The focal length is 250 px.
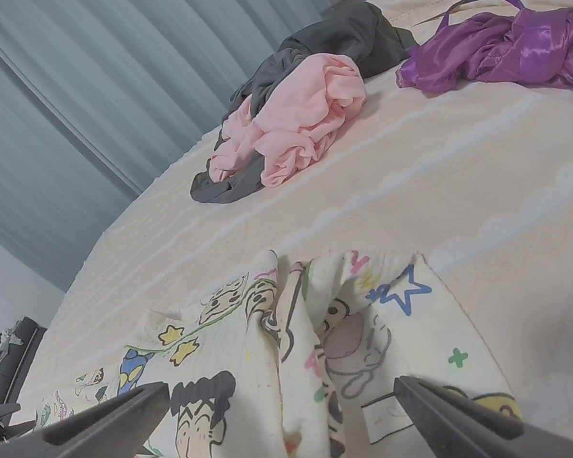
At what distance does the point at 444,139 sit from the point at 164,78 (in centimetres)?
153.0

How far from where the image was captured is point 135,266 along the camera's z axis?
0.40 meters

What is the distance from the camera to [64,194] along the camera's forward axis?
143.5cm

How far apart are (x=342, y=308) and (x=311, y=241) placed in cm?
6.7

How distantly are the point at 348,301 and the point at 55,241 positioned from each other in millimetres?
2491

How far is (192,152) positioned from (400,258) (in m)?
1.01

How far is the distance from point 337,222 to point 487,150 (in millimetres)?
118

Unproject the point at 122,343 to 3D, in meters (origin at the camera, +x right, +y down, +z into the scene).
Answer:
(-0.198, 0.133, 0.243)

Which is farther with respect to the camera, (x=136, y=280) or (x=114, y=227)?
(x=114, y=227)

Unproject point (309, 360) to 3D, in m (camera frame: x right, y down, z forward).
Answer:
(0.009, 0.047, 0.082)

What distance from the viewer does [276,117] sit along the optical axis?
0.27 metres

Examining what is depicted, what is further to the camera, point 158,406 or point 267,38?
point 267,38

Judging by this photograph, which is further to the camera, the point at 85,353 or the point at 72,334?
the point at 72,334

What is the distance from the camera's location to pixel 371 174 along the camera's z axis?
0.19 meters

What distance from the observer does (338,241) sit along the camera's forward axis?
16.4cm

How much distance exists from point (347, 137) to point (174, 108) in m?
1.41

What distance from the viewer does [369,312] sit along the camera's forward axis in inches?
4.61

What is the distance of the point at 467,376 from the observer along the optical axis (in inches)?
2.86

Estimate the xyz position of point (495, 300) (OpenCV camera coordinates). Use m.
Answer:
(0.090, 0.028, 0.085)

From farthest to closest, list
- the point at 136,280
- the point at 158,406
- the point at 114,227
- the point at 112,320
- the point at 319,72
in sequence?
the point at 114,227, the point at 136,280, the point at 112,320, the point at 319,72, the point at 158,406

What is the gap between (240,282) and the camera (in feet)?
0.62

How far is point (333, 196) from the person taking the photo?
0.20 m

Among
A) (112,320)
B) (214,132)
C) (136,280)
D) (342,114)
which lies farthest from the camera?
(214,132)
